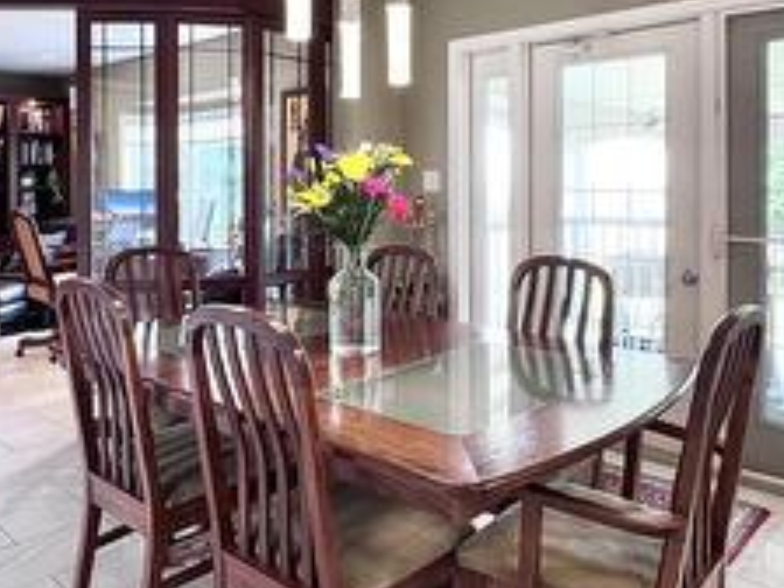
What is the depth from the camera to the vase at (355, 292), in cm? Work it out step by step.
Edges: (355, 248), (355, 354)
Real size parallel to the image plane: about 34.9 cm
Apparent size = 354 - 248 = 106 px
Focal length: about 760 px
Depth = focal length * real size / apparent size = 760 * 34.9 / 106 = 250.2 cm
